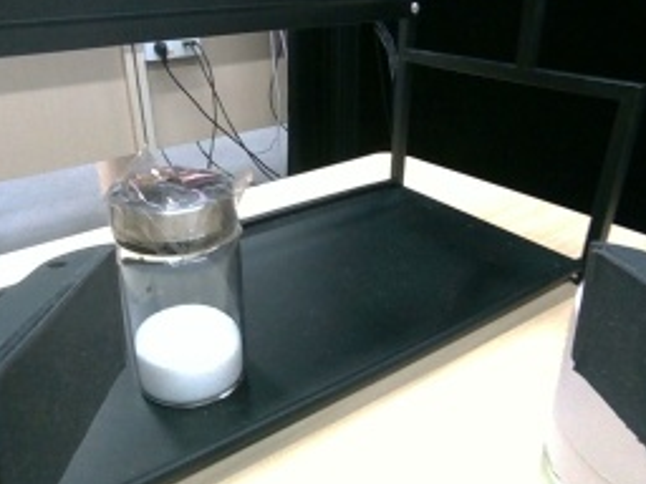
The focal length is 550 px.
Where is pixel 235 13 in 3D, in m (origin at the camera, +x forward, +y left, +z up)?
(0.361, 0.059, 0.153)

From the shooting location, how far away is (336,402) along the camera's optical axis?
28.8 centimetres

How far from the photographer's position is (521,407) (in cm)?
28.5

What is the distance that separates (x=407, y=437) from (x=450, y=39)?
1.217 metres

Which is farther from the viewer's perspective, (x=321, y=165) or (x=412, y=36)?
(x=321, y=165)

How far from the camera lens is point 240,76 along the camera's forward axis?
70.00 inches

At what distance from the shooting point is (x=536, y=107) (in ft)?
3.855

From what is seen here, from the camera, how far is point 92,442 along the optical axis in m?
0.249

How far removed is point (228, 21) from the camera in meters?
0.361

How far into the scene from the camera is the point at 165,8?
0.334 metres

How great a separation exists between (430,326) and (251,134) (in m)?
1.984

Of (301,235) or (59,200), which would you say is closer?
(301,235)

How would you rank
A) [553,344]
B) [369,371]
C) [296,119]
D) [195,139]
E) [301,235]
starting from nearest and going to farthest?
[369,371]
[553,344]
[301,235]
[296,119]
[195,139]

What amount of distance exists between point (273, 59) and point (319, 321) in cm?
162.5

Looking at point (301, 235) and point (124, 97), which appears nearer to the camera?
point (301, 235)

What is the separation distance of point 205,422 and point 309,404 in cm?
5.0

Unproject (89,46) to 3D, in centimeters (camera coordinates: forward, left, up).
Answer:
(31.8, 13.9, 11.7)

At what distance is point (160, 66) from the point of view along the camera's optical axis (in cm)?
160.5

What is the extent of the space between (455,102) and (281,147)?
1.099 metres

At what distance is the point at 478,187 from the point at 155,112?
1.326 meters

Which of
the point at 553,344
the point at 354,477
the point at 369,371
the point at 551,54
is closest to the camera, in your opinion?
the point at 354,477

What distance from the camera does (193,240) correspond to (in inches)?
9.03

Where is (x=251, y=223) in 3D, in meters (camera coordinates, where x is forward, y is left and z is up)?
(0.446, 0.059, 0.016)
